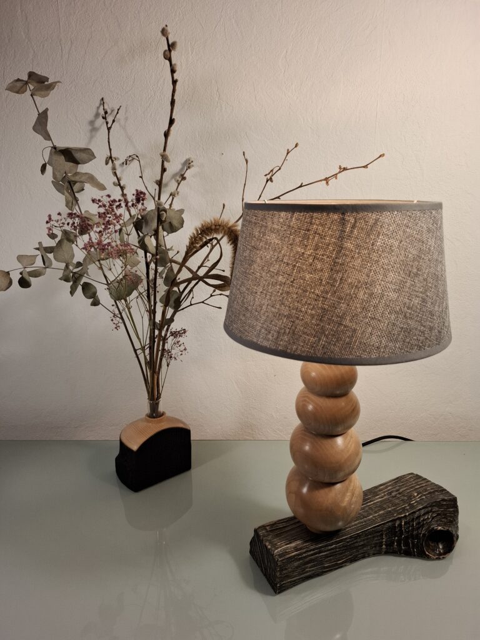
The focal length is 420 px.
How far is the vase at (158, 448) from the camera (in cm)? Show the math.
Endpoints: (145, 416), (145, 489)
Actual size ≈ 14.0 cm
Size in the image = 489 − 416 = 73 px
Distance from the camera = focal length × actual size / size in the image = 420 × 14.0 / 73 = 80.5 cm
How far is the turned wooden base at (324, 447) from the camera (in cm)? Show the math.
Endpoints: (323, 364), (323, 532)
Actual size ≈ 22.9 cm
Size in the image = 532 − 364 = 168 px
Distance from the camera = focal length × actual size / size in the image = 420 × 22.9 / 168 = 57.2 cm
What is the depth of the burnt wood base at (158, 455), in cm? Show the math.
Endpoints: (115, 469), (191, 450)
Actual size ≈ 15.1 cm
Size in the image = √((191 − 115)² + (469 − 450)²) = 78 px
Distance from the camera = focal length × actual size / size in the image = 420 × 15.1 / 78 = 81.3 cm
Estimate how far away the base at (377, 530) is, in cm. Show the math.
Endpoints: (250, 553), (459, 509)
Actual size ≈ 31.8 cm
Size in the image = √((459 − 250)² + (553 − 509)²) = 214 px
Distance from the camera = focal length × actual size / size in the image = 420 × 31.8 / 214 = 62.4 cm
